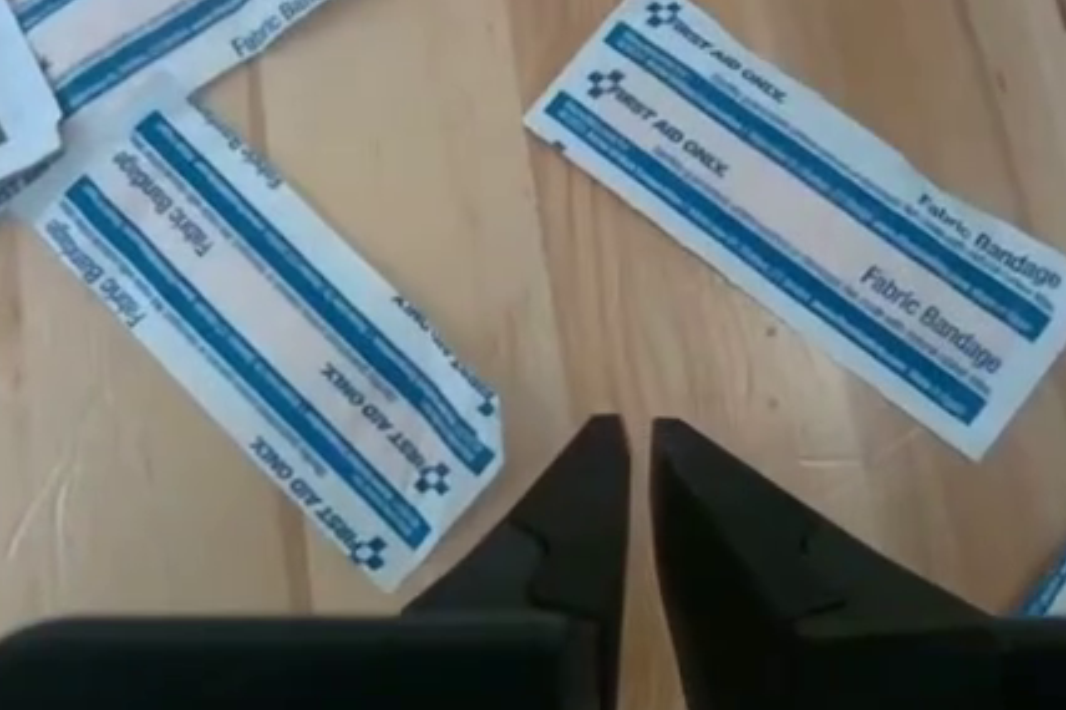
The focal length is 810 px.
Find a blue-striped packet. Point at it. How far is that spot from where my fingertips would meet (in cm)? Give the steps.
Where the fingertips would meet: at (639, 445), depth ≈ 10.9 cm
Blue-striped packet: at (940, 302), depth ≈ 13.1 cm
Ahead = object depth - fingertip depth = 13.1 - 10.9 = 2.2 cm
Right of the fingertips ≈ 5.1 cm
Down from the fingertips ≈ -1.9 cm
Total distance = √(ahead² + right² + down²) = √(2.2² + 5.1² + (-1.9)²) = 5.9 cm
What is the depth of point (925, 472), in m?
0.124
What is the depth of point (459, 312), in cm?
13.5
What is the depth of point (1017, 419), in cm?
12.5
